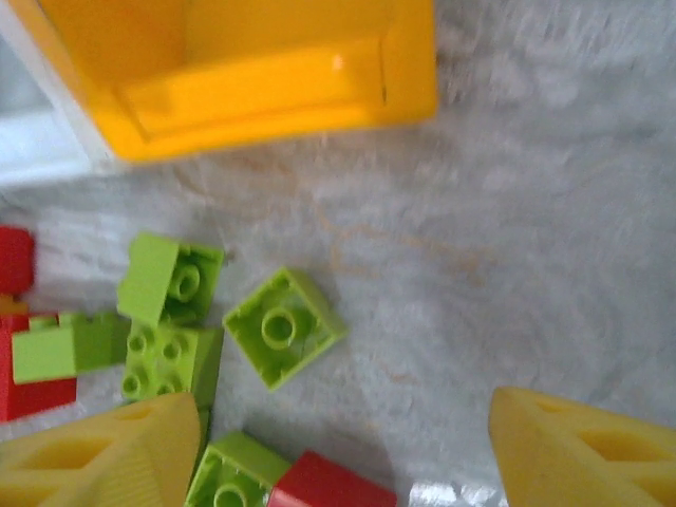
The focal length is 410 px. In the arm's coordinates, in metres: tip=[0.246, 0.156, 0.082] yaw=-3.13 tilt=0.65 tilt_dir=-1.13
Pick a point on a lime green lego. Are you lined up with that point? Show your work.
Lime green lego: pixel (167, 287)
Going straight down, the gripper lands at: (395, 370)
Error right in the image ~ -0.076 m
Error up in the image ~ 0.032 m
Image right, in the arm's axes = (cos(yaw), sin(yaw)) = (cos(-3.13), sin(-3.13)) = (-1.000, -0.012)
Image up, in the arm's axes = (-sin(yaw), cos(yaw)) = (0.012, -1.000)
Move = error right * image right + error up * image up = -0.076 * (-1.000, -0.012) + 0.032 * (0.012, -1.000) = (0.076, -0.031) m
New position = tip + move = (0.246, 0.156) + (0.076, -0.031) = (0.322, 0.125) m
Distance to move = sqrt(0.076**2 + (-0.031)**2) = 0.082 m
Lined up (within 0.02 m)? 0.082 >= 0.02, so no
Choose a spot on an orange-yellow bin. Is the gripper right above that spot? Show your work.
Orange-yellow bin: pixel (174, 78)
Going straight down, the gripper lands at: (395, 370)
Error right in the image ~ -0.060 m
Error up in the image ~ 0.099 m
Image right, in the arm's axes = (cos(yaw), sin(yaw)) = (cos(-3.13), sin(-3.13)) = (-1.000, -0.012)
Image up, in the arm's axes = (-sin(yaw), cos(yaw)) = (0.012, -1.000)
Move = error right * image right + error up * image up = -0.060 * (-1.000, -0.012) + 0.099 * (0.012, -1.000) = (0.061, -0.098) m
New position = tip + move = (0.246, 0.156) + (0.061, -0.098) = (0.307, 0.058) m
Distance to move = sqrt(0.061**2 + (-0.098)**2) = 0.115 m
Lined up (within 0.02 m)? 0.115 >= 0.02, so no
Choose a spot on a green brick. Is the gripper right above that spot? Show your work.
Green brick: pixel (71, 348)
Going straight down, the gripper lands at: (395, 370)
Error right in the image ~ -0.120 m
Error up in the image ~ 0.009 m
Image right, in the arm's axes = (cos(yaw), sin(yaw)) = (cos(-3.13), sin(-3.13)) = (-1.000, -0.012)
Image up, in the arm's axes = (-sin(yaw), cos(yaw)) = (0.012, -1.000)
Move = error right * image right + error up * image up = -0.120 * (-1.000, -0.012) + 0.009 * (0.012, -1.000) = (0.120, -0.008) m
New position = tip + move = (0.246, 0.156) + (0.120, -0.008) = (0.366, 0.148) m
Distance to move = sqrt(0.120**2 + (-0.008)**2) = 0.120 m
Lined up (within 0.02 m)? 0.120 >= 0.02, so no
